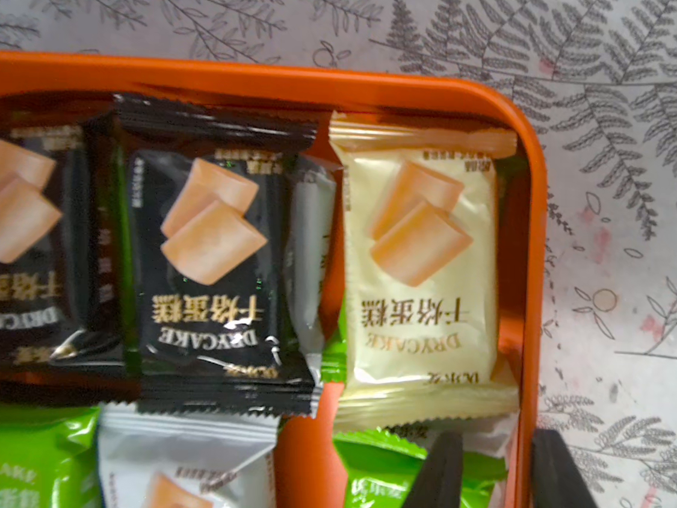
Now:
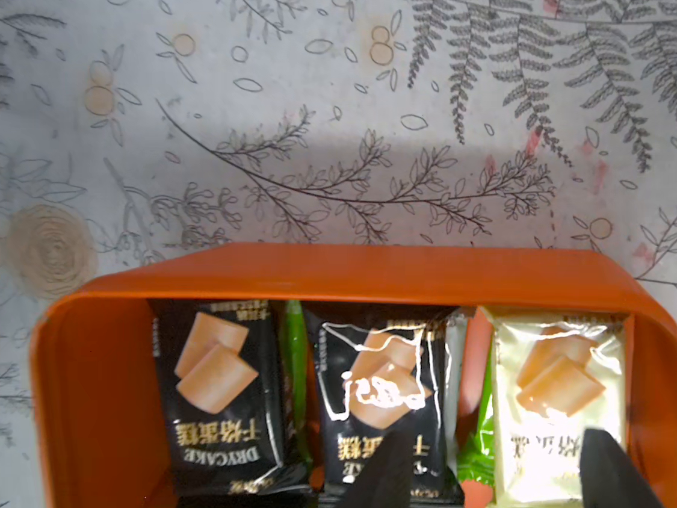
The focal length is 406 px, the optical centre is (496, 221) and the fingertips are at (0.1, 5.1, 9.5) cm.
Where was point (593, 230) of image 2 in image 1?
[596, 301]
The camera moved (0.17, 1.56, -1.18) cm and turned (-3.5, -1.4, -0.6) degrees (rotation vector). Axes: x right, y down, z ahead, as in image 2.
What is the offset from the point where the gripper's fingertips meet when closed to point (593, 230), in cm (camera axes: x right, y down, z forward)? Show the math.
Same point in image 1: (596, 301)
Lens distortion: small, but non-square pixels can throw off triangulation
Depth by eye: about 16.0 cm
Right of the camera = (x - centre x) * depth / focal length = (593 - 496) * 16.0 / 406 = 3.8 cm
Down from the camera = (y - centre y) * depth / focal length = (230 - 221) * 16.0 / 406 = 0.4 cm
From the fingertips = (right, down, depth) - fingertips = (3.8, 0.4, 16.0) - (0.1, 5.1, 9.5) = (3.7, -4.7, 6.5) cm
Between the fingers? no
